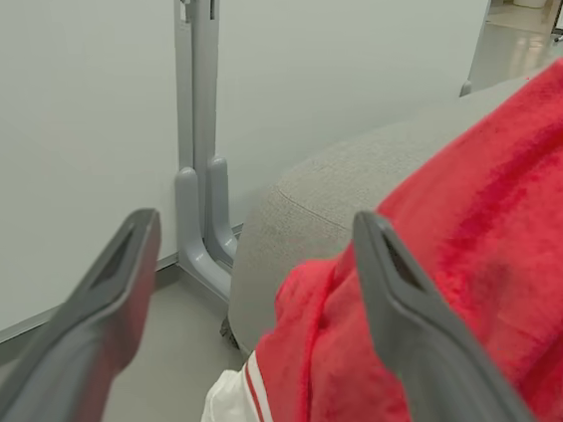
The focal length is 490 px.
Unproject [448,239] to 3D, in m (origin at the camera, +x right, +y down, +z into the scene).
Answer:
(0.045, 0.008, 0.136)

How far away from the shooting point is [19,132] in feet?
1.830

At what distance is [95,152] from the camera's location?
64.5cm

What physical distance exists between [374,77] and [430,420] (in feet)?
3.536

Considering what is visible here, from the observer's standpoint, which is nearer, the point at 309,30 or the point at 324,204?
the point at 324,204

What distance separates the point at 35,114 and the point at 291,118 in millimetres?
489

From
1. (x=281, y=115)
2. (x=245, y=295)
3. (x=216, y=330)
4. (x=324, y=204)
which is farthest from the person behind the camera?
(x=281, y=115)

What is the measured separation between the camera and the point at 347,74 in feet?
3.290

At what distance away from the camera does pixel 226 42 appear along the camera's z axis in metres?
0.743

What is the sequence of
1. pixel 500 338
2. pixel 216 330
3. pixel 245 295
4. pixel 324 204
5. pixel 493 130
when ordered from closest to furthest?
pixel 500 338 → pixel 493 130 → pixel 324 204 → pixel 245 295 → pixel 216 330

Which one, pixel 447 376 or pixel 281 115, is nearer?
pixel 447 376

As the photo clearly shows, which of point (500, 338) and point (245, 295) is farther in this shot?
point (245, 295)

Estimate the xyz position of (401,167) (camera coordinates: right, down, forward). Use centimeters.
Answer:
(13.2, -4.9, 54.8)

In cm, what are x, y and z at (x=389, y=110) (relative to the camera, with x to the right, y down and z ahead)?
(26.0, -24.3, 118.9)

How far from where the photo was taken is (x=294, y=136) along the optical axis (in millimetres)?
958

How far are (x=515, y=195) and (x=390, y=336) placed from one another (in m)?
0.071

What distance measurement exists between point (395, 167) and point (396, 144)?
0.067 meters

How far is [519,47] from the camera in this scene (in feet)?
11.602

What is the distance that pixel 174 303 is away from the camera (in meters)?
0.844

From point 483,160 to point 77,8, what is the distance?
0.556 meters

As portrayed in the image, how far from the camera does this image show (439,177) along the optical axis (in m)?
0.149

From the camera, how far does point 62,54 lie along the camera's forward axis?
1.835ft

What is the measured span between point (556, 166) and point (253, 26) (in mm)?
704
